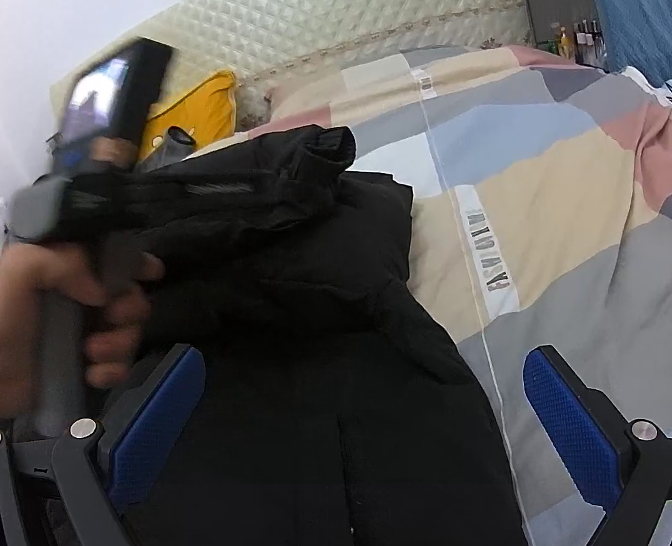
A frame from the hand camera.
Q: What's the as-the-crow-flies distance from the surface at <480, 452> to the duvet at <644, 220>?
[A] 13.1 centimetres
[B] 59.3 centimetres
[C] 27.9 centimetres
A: C
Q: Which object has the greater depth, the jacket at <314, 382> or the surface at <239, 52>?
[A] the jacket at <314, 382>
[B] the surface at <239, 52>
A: B
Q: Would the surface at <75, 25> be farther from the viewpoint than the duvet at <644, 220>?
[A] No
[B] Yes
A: B
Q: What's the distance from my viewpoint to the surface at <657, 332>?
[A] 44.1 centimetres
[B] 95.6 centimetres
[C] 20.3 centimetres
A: C
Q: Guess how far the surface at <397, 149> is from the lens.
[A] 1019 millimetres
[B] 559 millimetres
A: B
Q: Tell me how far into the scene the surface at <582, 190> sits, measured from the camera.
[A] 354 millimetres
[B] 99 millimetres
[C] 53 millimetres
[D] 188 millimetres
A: A
